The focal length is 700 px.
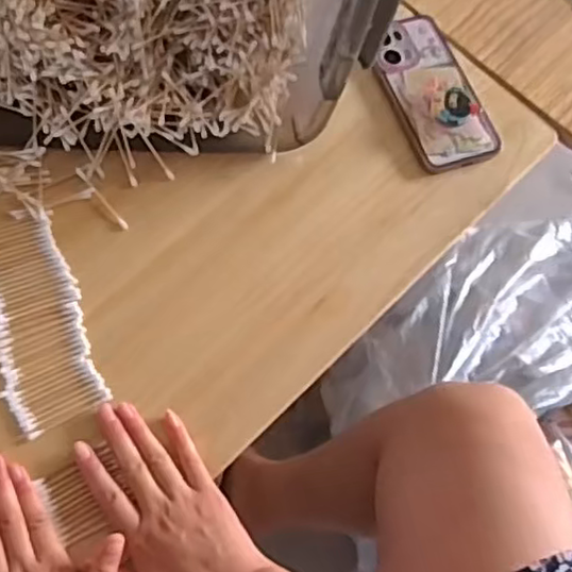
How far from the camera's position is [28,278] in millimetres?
553

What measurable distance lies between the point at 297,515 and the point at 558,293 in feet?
1.673

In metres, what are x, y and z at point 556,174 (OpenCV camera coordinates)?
(0.476, -0.204, 1.382)

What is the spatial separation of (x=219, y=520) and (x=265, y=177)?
0.294 meters

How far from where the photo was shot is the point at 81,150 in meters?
0.596

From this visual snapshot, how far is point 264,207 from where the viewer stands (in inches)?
24.45

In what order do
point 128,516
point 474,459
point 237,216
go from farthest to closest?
point 237,216 > point 474,459 > point 128,516

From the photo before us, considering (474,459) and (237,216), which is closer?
(474,459)

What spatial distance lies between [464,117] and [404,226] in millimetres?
126

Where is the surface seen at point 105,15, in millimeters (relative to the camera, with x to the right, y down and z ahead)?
(-160, -238, 595)

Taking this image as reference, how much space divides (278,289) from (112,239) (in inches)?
5.80

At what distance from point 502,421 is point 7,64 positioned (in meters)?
0.500

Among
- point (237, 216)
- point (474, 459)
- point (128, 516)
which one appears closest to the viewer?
point (128, 516)

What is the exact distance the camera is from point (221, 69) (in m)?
0.609

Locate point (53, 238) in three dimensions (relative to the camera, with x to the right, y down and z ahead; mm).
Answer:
(-198, -40, 571)

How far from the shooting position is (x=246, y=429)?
558 mm

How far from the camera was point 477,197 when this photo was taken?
653 mm

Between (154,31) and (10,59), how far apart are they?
13.0 centimetres

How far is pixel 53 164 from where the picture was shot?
58.8cm

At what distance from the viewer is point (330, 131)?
26.00 inches

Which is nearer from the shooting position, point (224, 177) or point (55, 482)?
point (55, 482)

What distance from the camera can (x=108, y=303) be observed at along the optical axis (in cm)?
56.8

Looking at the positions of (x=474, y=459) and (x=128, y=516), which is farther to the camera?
(x=474, y=459)
